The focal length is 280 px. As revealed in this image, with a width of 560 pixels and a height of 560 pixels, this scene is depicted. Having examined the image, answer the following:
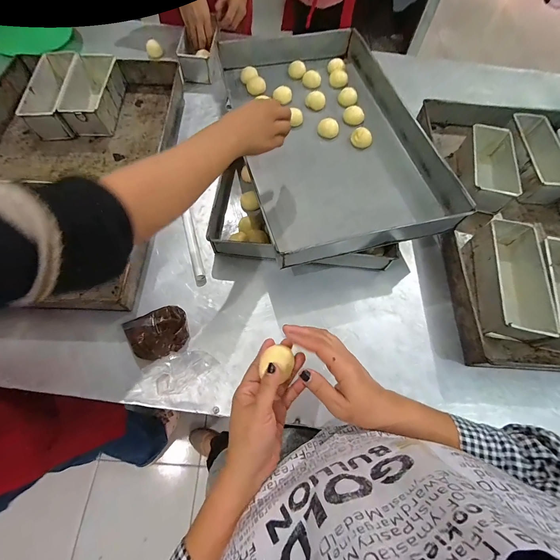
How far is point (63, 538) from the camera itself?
105.0cm

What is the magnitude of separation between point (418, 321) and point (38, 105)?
99.9cm

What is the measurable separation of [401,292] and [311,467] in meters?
0.401

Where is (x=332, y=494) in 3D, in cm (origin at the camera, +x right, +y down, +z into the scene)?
(3.7, 15.3, 20.2)

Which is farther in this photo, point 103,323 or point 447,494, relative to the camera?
point 103,323

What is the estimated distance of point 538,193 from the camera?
63.9 cm

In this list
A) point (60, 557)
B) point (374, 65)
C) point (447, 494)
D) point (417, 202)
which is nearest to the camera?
point (447, 494)

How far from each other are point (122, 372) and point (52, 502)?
1.059 m

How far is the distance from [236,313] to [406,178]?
462 millimetres

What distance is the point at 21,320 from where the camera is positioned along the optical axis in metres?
0.513

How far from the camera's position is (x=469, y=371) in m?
0.514

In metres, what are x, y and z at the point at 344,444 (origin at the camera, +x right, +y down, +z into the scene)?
(0.065, 0.165, 0.283)

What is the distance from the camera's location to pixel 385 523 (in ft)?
0.536

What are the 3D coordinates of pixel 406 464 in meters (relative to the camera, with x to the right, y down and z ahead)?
(0.093, 0.135, 0.207)

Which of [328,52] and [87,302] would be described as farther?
[328,52]

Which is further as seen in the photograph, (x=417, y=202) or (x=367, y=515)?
(x=417, y=202)

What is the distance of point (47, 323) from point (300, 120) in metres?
0.664

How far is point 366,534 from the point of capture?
0.517 ft

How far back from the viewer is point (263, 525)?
8.92 inches

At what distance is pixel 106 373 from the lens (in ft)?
1.585

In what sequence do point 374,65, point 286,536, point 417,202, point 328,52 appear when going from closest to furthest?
point 286,536, point 417,202, point 374,65, point 328,52

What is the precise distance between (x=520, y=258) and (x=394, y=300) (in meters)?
0.281

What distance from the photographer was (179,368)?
1.557 ft
